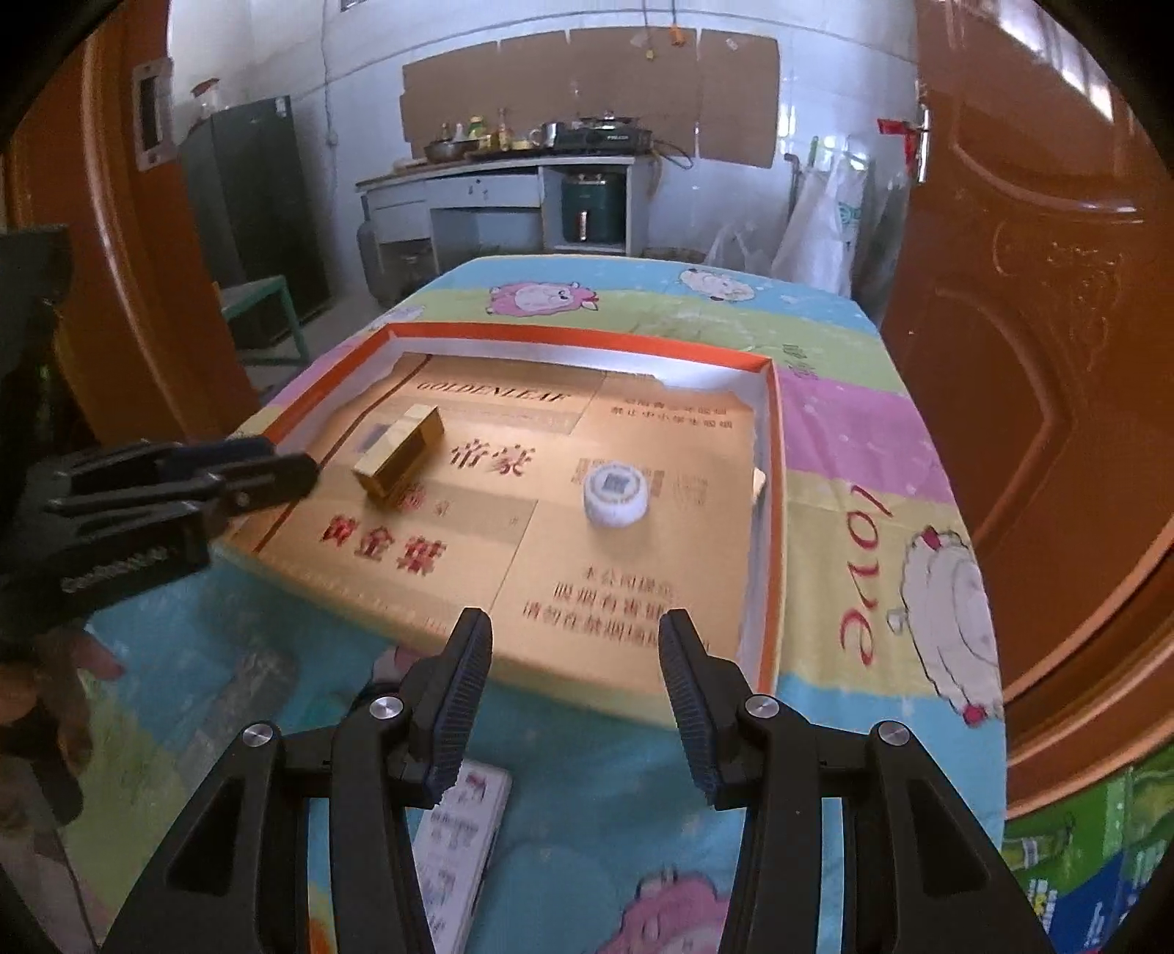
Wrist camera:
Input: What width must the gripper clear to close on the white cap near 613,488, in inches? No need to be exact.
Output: about 1 in
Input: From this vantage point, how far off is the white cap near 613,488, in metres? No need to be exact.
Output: about 0.21 m
